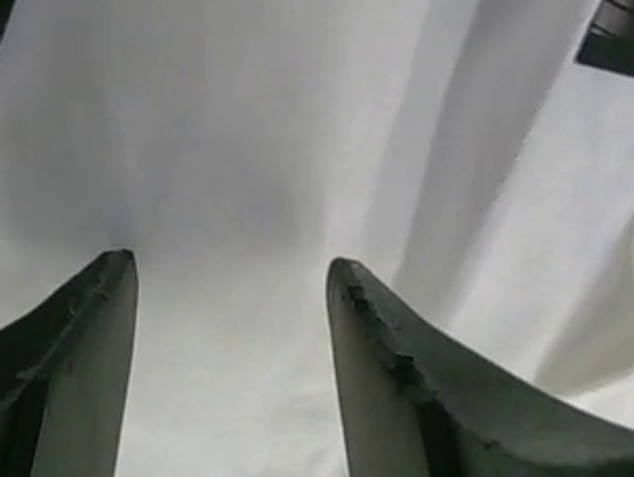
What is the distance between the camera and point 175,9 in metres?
0.135

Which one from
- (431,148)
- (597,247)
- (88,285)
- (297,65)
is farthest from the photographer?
(597,247)

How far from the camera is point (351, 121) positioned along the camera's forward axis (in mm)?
154

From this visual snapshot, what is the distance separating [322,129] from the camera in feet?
0.499

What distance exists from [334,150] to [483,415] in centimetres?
8.7

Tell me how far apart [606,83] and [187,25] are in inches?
3.33

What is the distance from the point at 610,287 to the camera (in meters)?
0.191

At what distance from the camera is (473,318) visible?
0.183 metres

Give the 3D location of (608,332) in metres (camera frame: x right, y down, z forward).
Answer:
(0.067, 0.022, 0.197)

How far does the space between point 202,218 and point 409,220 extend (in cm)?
4.4

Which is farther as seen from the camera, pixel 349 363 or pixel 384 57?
pixel 384 57

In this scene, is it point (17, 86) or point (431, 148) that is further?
point (431, 148)

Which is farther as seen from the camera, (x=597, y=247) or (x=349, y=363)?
(x=597, y=247)

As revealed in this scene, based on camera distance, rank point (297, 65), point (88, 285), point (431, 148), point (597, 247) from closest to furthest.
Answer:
point (88, 285) → point (297, 65) → point (431, 148) → point (597, 247)

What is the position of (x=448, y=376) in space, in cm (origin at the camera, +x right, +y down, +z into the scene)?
(1.4, 1.5, 9.0)

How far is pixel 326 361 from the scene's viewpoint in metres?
0.181

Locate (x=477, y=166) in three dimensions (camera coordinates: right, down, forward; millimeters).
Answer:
(32, -15, 166)

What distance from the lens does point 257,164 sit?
0.501ft

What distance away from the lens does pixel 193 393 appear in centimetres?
17.8

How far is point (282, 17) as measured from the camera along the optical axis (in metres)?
0.140

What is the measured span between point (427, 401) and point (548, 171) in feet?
0.326

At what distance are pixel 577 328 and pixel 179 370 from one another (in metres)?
0.092

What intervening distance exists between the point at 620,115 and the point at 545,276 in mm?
38
